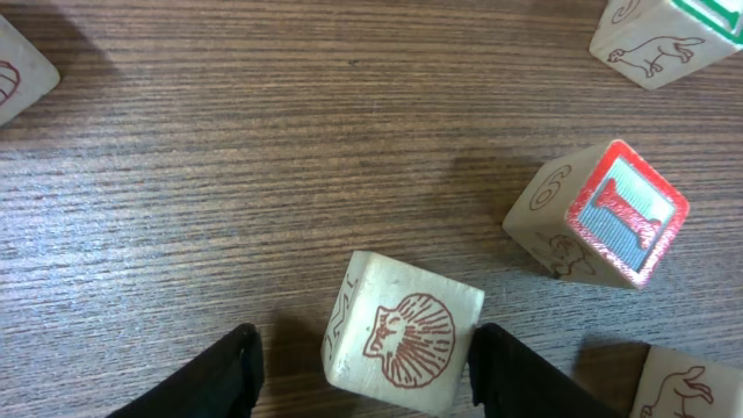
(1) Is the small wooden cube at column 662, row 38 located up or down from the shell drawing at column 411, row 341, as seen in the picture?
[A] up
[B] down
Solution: [A] up
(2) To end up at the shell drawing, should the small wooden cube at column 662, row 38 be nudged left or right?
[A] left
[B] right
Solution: [A] left
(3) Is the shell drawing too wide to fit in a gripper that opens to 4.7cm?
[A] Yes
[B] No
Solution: [B] No
